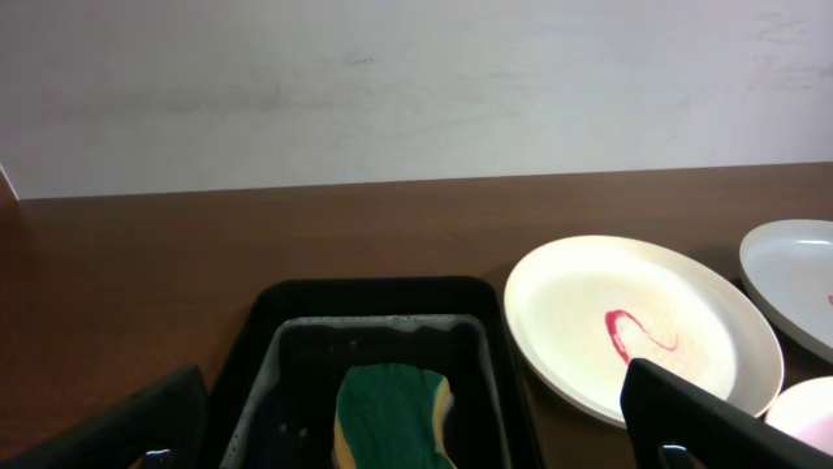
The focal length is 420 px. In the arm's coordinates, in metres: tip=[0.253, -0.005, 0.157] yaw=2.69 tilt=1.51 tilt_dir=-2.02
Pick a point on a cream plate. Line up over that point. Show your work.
Cream plate: at (637, 325)
Where the gripper would land: below the picture
Error right in the picture ~ 0.173 m
Error up in the picture ~ 0.195 m
Picture right, in the arm's axes = (cos(yaw), sin(yaw)) = (cos(2.69), sin(2.69)) = (-0.900, 0.436)
Picture up, in the arm's axes = (-sin(yaw), cos(yaw)) = (-0.436, -0.900)
Move = error right * picture right + error up * picture up = 0.173 * (-0.900, 0.436) + 0.195 * (-0.436, -0.900) = (-0.241, -0.100) m
Goal = tip + move = (0.253, -0.005) + (-0.241, -0.100) = (0.012, -0.105) m
Length of the move = sqrt((-0.241)**2 + (-0.100)**2) = 0.261 m
Lined up already (within 0.02 m)? 0.261 >= 0.02, so no
